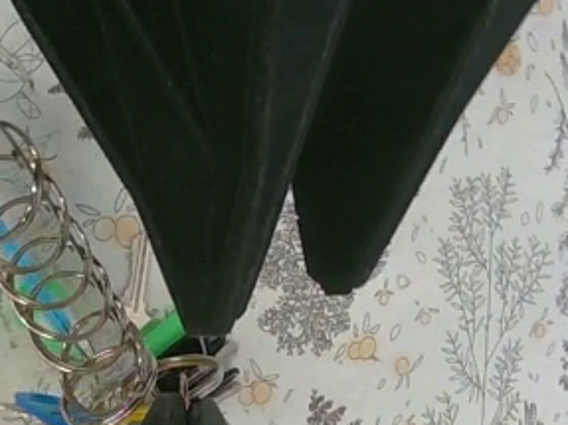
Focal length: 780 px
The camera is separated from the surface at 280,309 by 0.339 m.
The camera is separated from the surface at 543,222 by 0.429 m.
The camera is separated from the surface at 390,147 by 0.149 m.
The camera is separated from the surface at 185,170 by 0.129 m.
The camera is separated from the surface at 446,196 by 0.392 m.
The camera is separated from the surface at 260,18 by 0.102 m.
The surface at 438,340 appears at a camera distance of 0.390 m.
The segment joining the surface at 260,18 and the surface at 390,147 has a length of 0.054 m.
